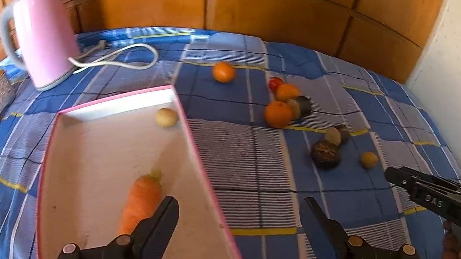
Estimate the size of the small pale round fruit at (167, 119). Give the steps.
Physical span ≈ 2.6 cm
Opposite edges: (164, 107), (169, 127)
Apparent span = √((169 - 164)² + (127 - 107)²) = 21 px
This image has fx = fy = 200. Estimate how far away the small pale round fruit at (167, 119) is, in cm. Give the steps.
Distance from the camera = focal length × physical span / apparent span = 200 × 2.6 / 21 = 24.8 cm
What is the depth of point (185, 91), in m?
0.31
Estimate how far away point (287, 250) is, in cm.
17.3
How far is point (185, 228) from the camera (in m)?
0.17
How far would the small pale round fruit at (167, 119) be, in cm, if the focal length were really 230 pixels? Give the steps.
Distance from the camera = focal length × physical span / apparent span = 230 × 2.6 / 21 = 28.5 cm
